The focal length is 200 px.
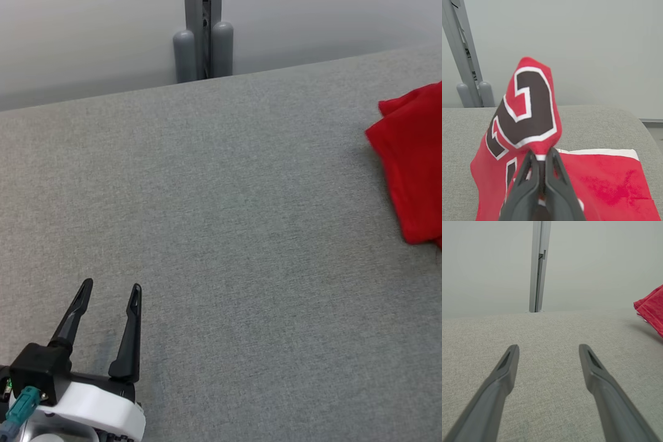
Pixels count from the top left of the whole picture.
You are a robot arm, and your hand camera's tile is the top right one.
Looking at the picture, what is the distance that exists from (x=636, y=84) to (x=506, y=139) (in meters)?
0.667

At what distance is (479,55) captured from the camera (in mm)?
613

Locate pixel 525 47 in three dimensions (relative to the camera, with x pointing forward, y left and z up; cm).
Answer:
(60.5, 7.9, 18.0)

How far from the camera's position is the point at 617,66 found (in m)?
0.657

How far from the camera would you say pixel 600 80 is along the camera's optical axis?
69.0cm

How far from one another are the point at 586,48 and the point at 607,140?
1.056 ft

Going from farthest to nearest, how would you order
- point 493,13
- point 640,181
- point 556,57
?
point 556,57
point 493,13
point 640,181

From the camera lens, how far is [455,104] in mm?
729

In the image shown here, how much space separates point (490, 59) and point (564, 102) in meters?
0.293

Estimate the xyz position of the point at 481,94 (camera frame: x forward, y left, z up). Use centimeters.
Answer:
(70.1, 24.9, 5.4)

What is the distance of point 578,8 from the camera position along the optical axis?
0.541m

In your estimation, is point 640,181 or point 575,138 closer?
point 640,181

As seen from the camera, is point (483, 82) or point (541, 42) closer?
point (541, 42)

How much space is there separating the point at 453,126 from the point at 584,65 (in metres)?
0.430

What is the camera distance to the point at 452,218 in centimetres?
24.7

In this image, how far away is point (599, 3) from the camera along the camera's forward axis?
1.753 feet

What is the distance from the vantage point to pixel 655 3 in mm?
538
